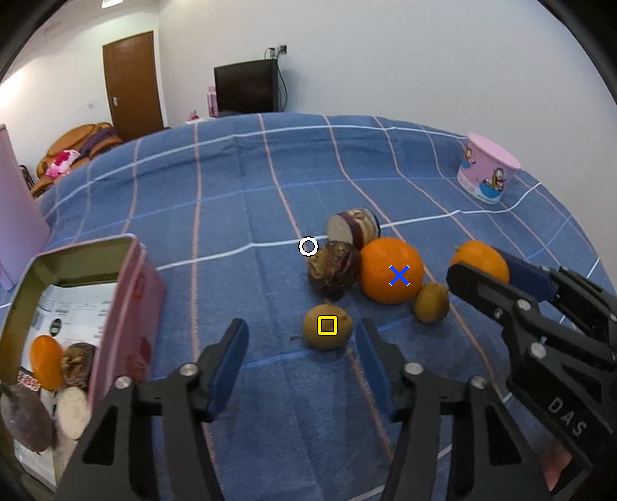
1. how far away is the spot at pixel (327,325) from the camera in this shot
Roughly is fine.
Approx. 0.12 metres
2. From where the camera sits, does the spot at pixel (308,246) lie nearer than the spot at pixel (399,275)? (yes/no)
No
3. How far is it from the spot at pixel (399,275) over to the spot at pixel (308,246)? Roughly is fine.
Approx. 0.08 metres
